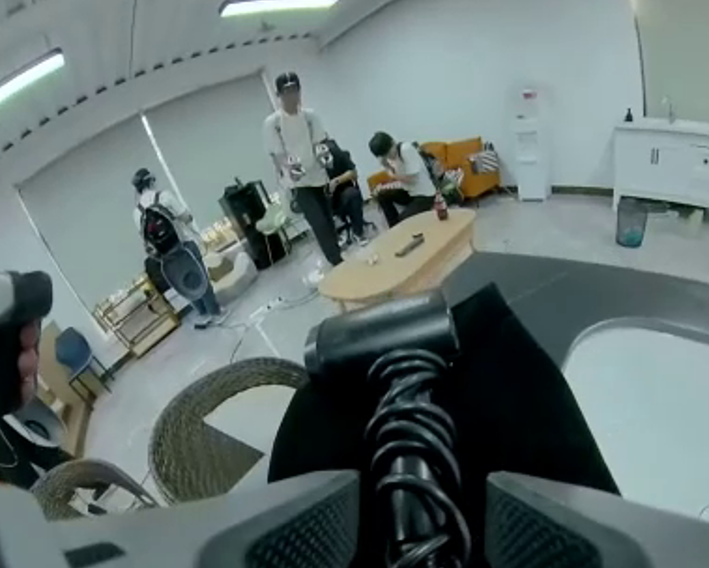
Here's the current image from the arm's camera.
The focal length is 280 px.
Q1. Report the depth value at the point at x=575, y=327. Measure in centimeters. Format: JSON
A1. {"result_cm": 21.0}

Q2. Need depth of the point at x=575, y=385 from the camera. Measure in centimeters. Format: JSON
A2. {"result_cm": 17.0}

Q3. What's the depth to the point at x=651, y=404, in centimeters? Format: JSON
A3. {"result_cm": 12.6}

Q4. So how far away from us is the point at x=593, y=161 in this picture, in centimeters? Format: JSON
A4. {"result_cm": 225.6}

